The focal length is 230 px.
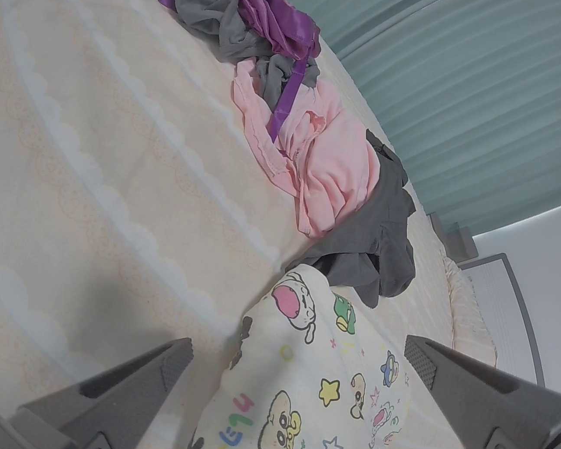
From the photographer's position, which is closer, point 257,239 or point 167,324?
point 167,324

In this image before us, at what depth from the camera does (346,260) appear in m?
0.224

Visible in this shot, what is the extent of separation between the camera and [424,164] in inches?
54.55

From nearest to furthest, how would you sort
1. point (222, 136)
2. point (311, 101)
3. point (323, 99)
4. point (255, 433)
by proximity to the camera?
point (255, 433) < point (222, 136) < point (311, 101) < point (323, 99)

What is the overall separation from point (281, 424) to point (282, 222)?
0.176 meters

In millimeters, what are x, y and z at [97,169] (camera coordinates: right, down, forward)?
(-119, -36, 122)

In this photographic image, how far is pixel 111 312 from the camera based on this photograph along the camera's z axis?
0.339ft

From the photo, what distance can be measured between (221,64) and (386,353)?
0.417 metres

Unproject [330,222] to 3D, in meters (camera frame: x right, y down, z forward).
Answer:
(0.058, -0.002, 0.256)

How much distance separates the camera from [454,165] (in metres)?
1.294

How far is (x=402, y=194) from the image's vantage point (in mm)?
388

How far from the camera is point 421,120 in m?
1.226

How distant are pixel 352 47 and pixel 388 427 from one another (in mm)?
1649

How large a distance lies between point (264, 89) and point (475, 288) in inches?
68.49

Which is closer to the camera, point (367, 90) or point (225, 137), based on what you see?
point (225, 137)

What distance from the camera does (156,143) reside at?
0.160 m

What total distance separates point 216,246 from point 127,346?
92 mm

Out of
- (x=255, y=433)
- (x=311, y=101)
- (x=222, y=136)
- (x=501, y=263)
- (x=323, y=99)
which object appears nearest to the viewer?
(x=255, y=433)

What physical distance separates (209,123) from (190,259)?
135mm

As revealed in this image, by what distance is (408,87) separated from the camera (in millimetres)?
1143

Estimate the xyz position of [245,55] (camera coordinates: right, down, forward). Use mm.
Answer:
(-50, -230, 265)

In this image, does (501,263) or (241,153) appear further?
(501,263)

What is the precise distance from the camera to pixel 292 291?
166mm
